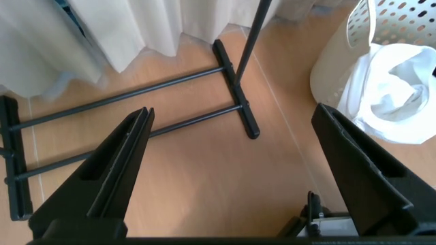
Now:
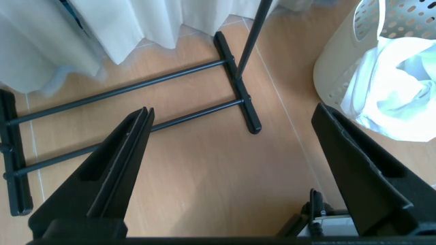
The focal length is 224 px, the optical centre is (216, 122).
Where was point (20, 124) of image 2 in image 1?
[22, 129]
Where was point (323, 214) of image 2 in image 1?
[321, 216]
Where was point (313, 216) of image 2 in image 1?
[311, 217]
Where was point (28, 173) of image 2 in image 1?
[29, 178]
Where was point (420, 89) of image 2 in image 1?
[412, 93]
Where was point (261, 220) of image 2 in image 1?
[260, 224]
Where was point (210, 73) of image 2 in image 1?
[209, 79]
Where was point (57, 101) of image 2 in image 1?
[59, 107]
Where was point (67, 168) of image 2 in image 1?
[67, 172]
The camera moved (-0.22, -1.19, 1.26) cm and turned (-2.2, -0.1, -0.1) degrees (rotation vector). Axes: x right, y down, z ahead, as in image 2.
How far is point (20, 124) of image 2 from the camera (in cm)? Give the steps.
Match in image 1: (22, 129)
Lens distortion: small
With the camera's turn undone = (22, 129) rotated by (2.2, 0.1, 0.1) degrees = (23, 120)
Parallax in y = 120 - 124 = -4 px, too small to triangulate
Depth ≈ 72.6 cm
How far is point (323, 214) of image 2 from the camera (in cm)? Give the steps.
Match in image 1: (321, 216)
Lens distortion: small
With the camera's turn undone = (321, 216) rotated by (2.2, 0.1, 0.1) degrees = (320, 206)
Parallax in y = 206 - 214 = -8 px, too small to triangulate
Depth ≈ 49.5 cm
